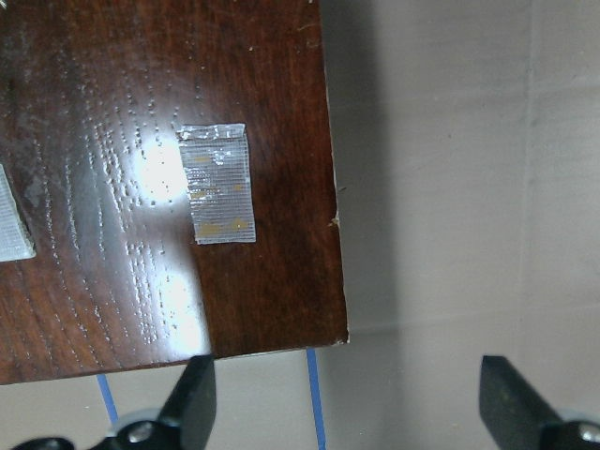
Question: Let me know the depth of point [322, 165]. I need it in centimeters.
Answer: Relative to the camera, point [322, 165] sits at a depth of 21.6 centimeters.

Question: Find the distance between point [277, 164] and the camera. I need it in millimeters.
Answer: Point [277, 164] has a depth from the camera of 215 millimeters.

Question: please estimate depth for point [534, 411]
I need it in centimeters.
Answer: Point [534, 411] has a depth from the camera of 11.1 centimeters.

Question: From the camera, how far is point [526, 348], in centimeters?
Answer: Relative to the camera, point [526, 348] sits at a depth of 49.2 centimeters.

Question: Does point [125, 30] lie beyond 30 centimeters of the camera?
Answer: no

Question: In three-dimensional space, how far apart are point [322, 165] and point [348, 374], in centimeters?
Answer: As the crow flies, point [322, 165] to point [348, 374] is 34.3 centimeters.

